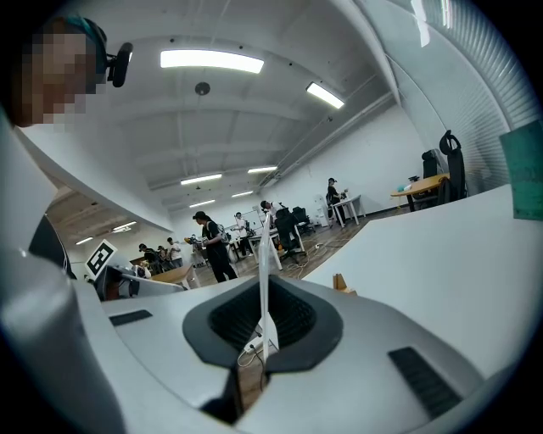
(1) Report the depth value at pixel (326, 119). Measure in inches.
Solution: 111.8 in.
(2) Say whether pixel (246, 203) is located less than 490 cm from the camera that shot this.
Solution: No.
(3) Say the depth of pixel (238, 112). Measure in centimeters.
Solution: 278.1 cm.
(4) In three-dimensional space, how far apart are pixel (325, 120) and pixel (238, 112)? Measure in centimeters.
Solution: 234.0 cm.
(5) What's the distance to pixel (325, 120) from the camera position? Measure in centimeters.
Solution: 289.4 cm.
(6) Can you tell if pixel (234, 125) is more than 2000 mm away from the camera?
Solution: Yes.
